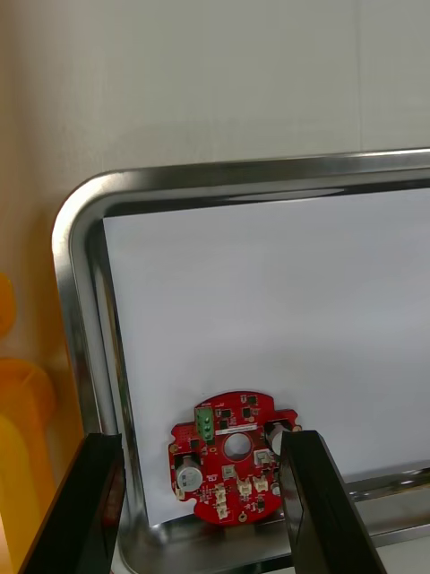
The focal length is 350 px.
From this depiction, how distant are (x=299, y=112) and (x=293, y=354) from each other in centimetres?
15.4

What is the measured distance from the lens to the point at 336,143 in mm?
219

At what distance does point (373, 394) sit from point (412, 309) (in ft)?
0.217

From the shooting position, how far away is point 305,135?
0.215 meters

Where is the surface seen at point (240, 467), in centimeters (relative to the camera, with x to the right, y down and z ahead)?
(2.3, 12.8, 23.6)

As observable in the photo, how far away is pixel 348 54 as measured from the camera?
0.693 feet

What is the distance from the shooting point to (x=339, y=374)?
0.244 metres

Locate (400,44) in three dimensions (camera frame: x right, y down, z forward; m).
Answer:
(0.120, -0.144, 0.215)

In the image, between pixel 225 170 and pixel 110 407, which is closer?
pixel 225 170

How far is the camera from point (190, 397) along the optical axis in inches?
9.09

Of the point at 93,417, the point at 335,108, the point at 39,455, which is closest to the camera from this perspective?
the point at 39,455

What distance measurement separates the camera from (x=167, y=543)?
0.235 metres

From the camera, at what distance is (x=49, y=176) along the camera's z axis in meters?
0.199

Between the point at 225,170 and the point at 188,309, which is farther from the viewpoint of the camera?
the point at 188,309

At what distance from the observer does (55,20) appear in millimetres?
188

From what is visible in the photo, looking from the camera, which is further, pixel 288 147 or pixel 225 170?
pixel 288 147

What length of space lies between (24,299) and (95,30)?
15.7cm

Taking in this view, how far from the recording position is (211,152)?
21.0cm

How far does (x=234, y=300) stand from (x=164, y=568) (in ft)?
0.582

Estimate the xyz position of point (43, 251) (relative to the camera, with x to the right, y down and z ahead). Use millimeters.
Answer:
(-95, -16, 205)

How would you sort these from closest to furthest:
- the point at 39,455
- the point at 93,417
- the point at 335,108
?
the point at 39,455, the point at 93,417, the point at 335,108

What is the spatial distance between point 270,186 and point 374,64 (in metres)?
0.107

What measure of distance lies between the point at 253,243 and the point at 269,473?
0.512 feet
